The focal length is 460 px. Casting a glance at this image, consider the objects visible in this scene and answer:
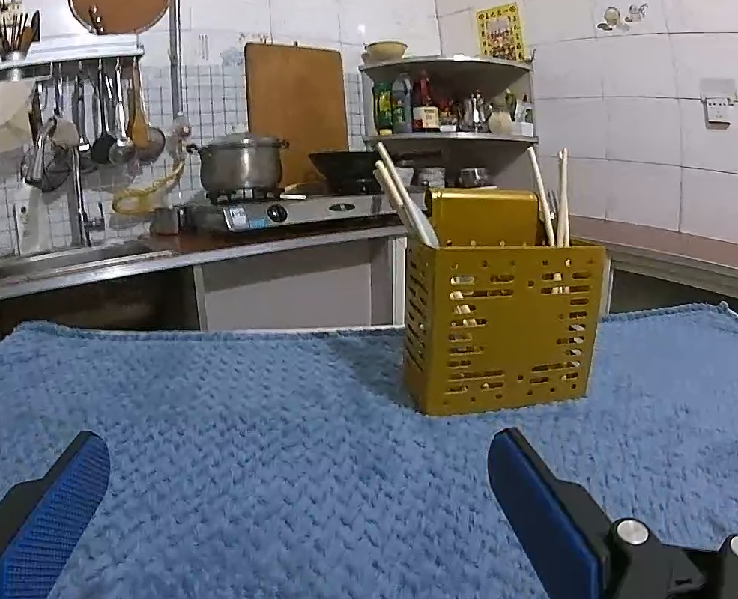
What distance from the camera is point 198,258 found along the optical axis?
0.997 m

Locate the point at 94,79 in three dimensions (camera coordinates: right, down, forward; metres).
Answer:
(-0.838, -0.712, 1.157)

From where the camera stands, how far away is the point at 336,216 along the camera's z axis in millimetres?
1289

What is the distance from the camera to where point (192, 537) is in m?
0.208

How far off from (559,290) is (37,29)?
1.616m

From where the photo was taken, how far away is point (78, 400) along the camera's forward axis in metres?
0.333

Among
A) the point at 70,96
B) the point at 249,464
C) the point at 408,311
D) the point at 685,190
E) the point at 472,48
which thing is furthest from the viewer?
the point at 472,48

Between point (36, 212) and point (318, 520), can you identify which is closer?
point (318, 520)

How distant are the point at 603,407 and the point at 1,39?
1673 millimetres

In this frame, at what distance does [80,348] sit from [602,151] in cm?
181.7

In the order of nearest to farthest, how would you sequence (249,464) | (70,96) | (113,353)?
(249,464) → (113,353) → (70,96)

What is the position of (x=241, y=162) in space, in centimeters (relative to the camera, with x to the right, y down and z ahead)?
(-34.4, -38.2, 121.1)

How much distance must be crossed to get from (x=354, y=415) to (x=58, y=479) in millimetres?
276

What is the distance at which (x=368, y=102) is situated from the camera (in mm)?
1888

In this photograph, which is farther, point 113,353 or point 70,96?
point 70,96

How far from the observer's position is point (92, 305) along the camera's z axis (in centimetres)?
94.3

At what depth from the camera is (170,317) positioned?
3.596 ft

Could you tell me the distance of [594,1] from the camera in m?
1.405

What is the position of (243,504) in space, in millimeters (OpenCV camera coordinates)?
(-69, 118, 240)

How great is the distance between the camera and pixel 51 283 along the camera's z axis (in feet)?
2.612

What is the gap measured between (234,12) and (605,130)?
1.476 m

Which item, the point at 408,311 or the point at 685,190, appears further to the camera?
the point at 685,190

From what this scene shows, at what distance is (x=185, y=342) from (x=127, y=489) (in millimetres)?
255
